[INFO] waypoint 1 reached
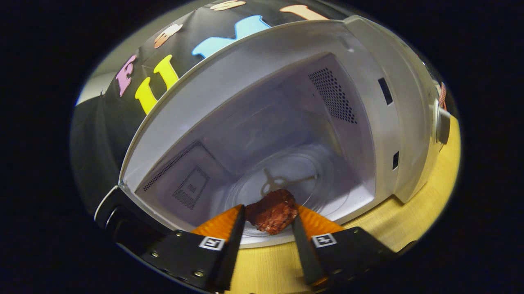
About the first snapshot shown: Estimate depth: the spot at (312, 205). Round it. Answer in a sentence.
Its depth is about 15 cm.
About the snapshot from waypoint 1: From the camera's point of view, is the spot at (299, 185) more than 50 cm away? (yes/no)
No.
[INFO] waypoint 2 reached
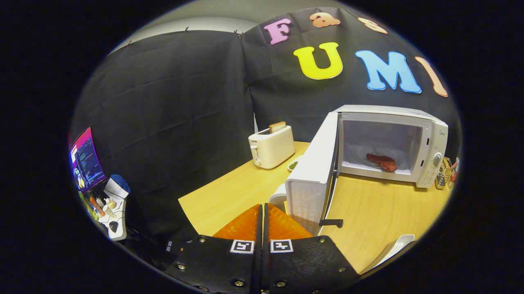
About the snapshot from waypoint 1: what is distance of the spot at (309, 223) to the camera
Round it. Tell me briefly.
About 9 cm from the camera.
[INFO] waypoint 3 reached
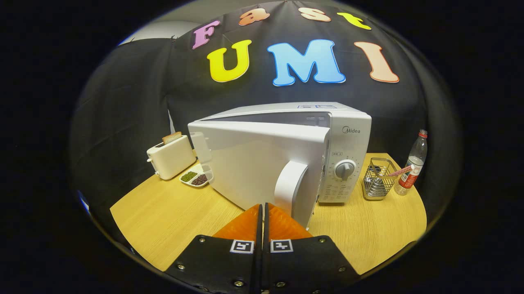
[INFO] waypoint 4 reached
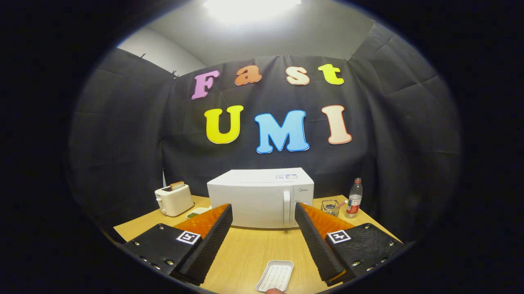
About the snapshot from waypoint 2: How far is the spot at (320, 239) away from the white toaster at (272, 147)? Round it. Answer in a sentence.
They're about 49 cm apart.
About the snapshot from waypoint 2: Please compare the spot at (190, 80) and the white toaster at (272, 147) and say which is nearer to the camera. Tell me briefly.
Looks like the white toaster at (272, 147).
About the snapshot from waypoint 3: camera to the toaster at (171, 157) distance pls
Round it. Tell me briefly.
Somewhere near 49 cm.
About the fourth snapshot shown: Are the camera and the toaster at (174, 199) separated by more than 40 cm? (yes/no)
Yes.
